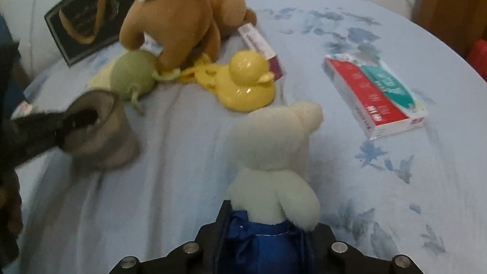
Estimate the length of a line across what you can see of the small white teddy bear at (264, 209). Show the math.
Physical size ≈ 4.4 cm
Edges: (232, 207), (320, 214)
Size in pixels = √((320 − 232)² + (214 − 207)²) = 88 px
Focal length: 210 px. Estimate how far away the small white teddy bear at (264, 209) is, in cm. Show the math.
Distance from the camera = focal length × physical size / size in pixels = 210 × 4.4 / 88 = 10.5 cm
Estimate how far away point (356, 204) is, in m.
0.137
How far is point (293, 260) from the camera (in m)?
0.089
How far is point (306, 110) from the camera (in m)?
0.117
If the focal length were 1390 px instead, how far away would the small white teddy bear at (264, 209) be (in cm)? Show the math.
Distance from the camera = focal length × physical size / size in pixels = 1390 × 4.4 / 88 = 69.5 cm
